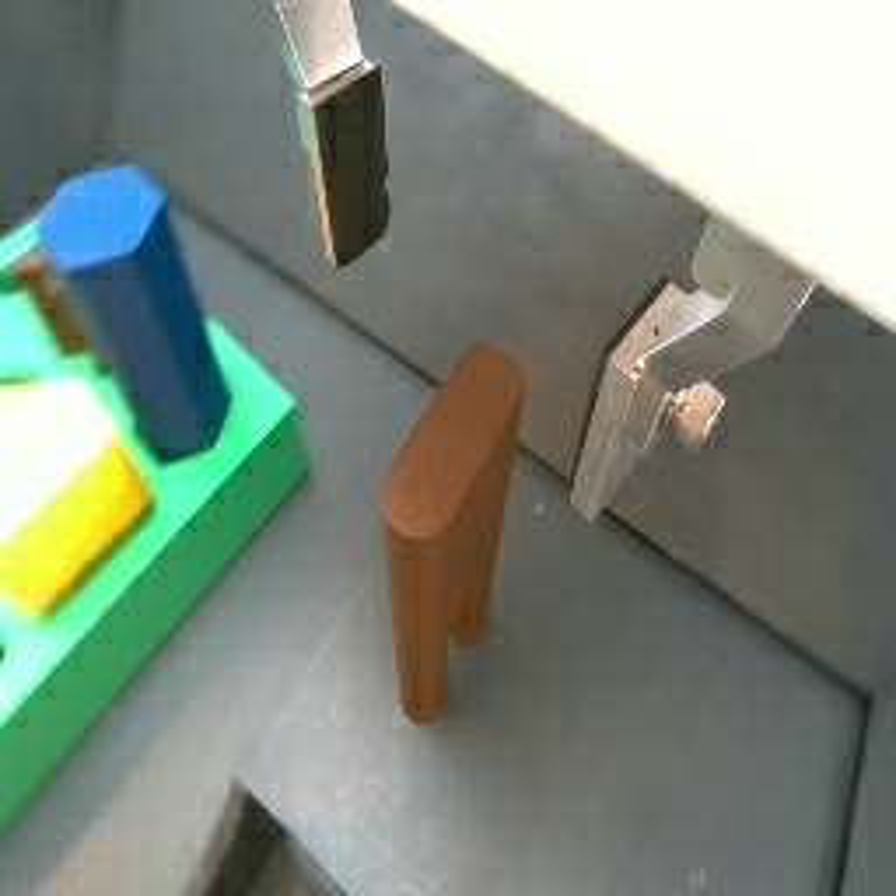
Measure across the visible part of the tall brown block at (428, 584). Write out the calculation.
Real span ≈ 15.0 cm
Endpoints: (407, 714), (469, 348)
Span in the image = √((469 - 407)² + (714 - 348)²) = 371 px
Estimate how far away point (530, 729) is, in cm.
28.0
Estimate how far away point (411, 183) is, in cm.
36.5
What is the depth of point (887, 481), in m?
0.270
